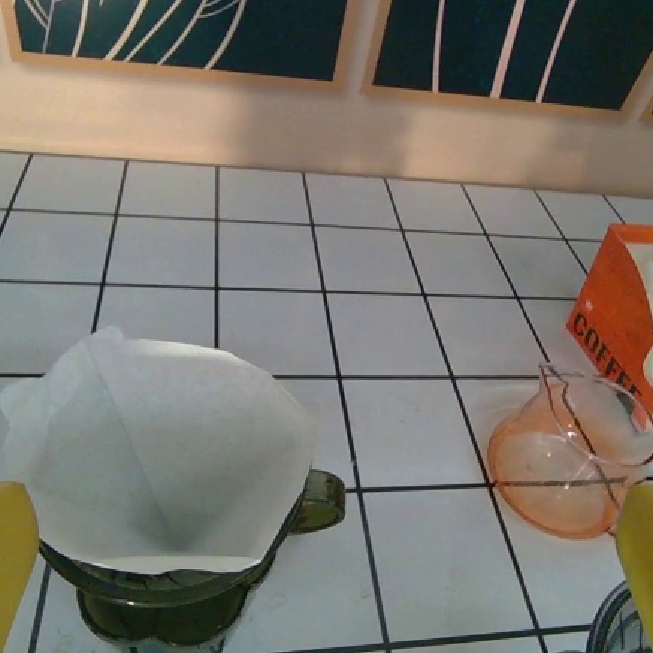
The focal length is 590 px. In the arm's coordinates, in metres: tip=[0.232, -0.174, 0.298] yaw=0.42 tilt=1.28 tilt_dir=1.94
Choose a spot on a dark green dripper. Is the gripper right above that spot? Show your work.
Dark green dripper: at (165, 593)
Where the gripper would land: below the picture
Offset right in the picture: about -0.029 m
Offset up in the picture: about 0.027 m
Picture right, in the arm's axes = (cos(yaw), sin(yaw)) = (cos(0.42), sin(0.42)) = (0.913, 0.408)
Picture up, in the arm's axes = (-sin(yaw), cos(yaw)) = (-0.408, 0.913)
Move = offset right * picture right + offset up * picture up = -0.029 * (0.913, 0.408) + 0.027 * (-0.408, 0.913) = (-0.037, 0.013) m
New position = tip + move = (0.232, -0.174) + (-0.037, 0.013) = (0.195, -0.161) m
Distance to move = sqrt((-0.037)^2 + 0.013^2) = 0.039 m
Lined up (within 0.02 m)? 0.039 >= 0.02, so no
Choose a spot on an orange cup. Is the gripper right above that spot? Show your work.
Orange cup: at (576, 452)
Where the gripper would land: below the picture
Offset right in the picture: about 0.259 m
Offset up in the picture: about 0.214 m
Picture right, in the arm's axes = (cos(yaw), sin(yaw)) = (cos(0.42), sin(0.42)) = (0.913, 0.408)
Picture up, in the arm's axes = (-sin(yaw), cos(yaw)) = (-0.408, 0.913)
Move = offset right * picture right + offset up * picture up = 0.259 * (0.913, 0.408) + 0.214 * (-0.408, 0.913) = (0.149, 0.301) m
New position = tip + move = (0.232, -0.174) + (0.149, 0.301) = (0.381, 0.127) m
Distance to move = sqrt(0.149^2 + 0.301^2) = 0.336 m
Lined up (within 0.02 m)? 0.336 >= 0.02, so no
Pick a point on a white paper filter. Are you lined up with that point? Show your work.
White paper filter: at (150, 452)
Where the gripper would land: below the picture
Offset right in the picture: about -0.049 m
Offset up in the picture: about 0.094 m
Picture right, in the arm's axes = (cos(yaw), sin(yaw)) = (cos(0.42), sin(0.42)) = (0.913, 0.408)
Picture up, in the arm's axes = (-sin(yaw), cos(yaw)) = (-0.408, 0.913)
Move = offset right * picture right + offset up * picture up = -0.049 * (0.913, 0.408) + 0.094 * (-0.408, 0.913) = (-0.083, 0.066) m
New position = tip + move = (0.232, -0.174) + (-0.083, 0.066) = (0.149, -0.108) m
Distance to move = sqrt((-0.083)^2 + 0.066^2) = 0.106 m
Lined up (within 0.02 m)? 0.106 >= 0.02, so no
